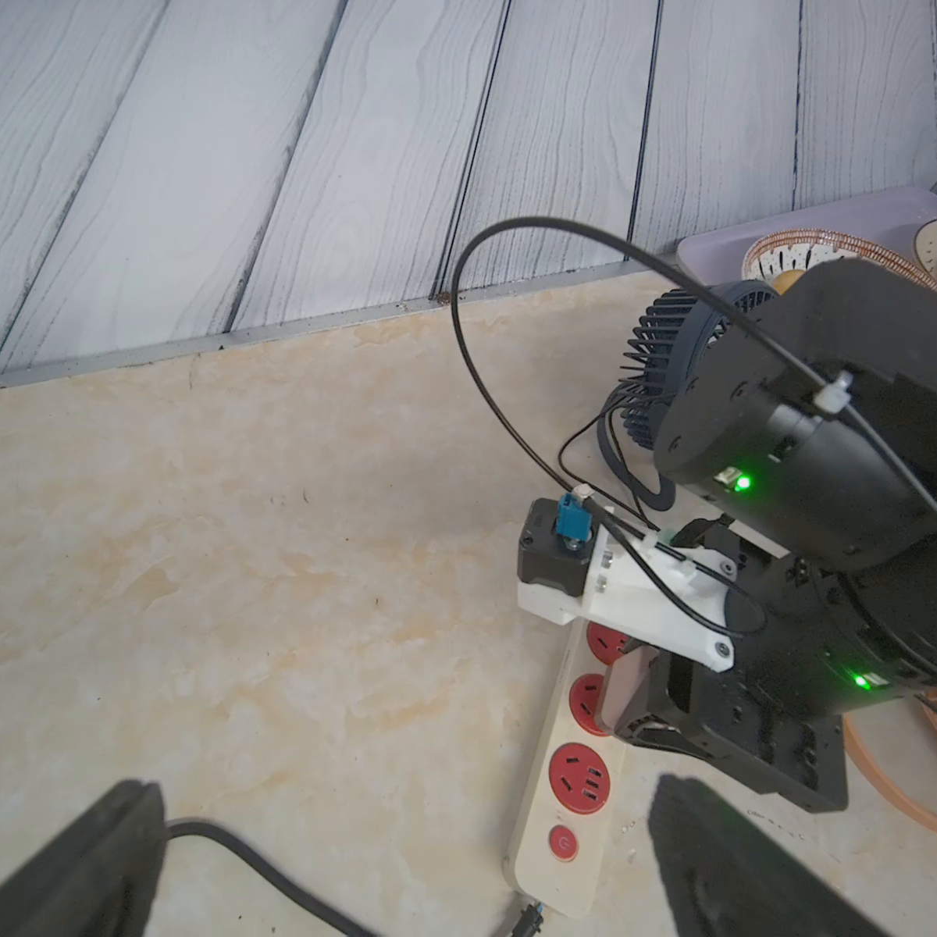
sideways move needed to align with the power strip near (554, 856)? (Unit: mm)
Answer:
right: 92 millimetres
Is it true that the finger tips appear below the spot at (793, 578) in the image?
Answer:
yes
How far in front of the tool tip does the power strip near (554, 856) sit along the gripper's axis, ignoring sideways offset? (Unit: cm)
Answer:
11.8 centimetres
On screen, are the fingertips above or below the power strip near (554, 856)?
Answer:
above
